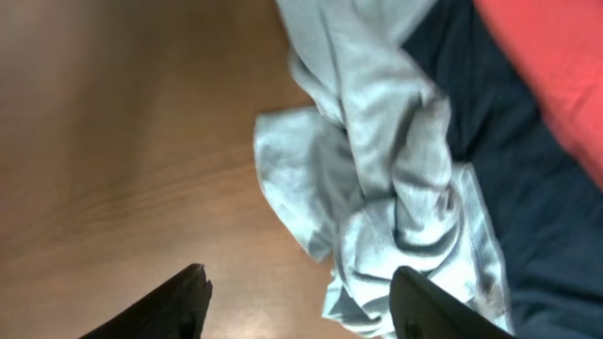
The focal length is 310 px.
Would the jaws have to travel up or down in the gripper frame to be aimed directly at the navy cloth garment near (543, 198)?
Move down.

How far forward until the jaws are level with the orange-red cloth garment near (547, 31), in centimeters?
About 12.3 centimeters along the axis.

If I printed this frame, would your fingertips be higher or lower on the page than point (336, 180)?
The fingertips are lower in the frame.

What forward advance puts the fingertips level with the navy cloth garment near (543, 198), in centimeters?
Estimated 10.1 centimeters.

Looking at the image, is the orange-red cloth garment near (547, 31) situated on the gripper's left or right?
The answer is right.

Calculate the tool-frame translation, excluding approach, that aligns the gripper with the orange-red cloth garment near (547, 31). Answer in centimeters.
Go 14.4 centimeters right and 7.1 centimeters up.

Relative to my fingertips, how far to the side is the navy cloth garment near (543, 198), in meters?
Maybe 0.158 meters right.

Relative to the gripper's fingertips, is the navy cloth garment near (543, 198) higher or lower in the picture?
In the picture, the navy cloth garment near (543, 198) appears higher than the gripper's fingertips.

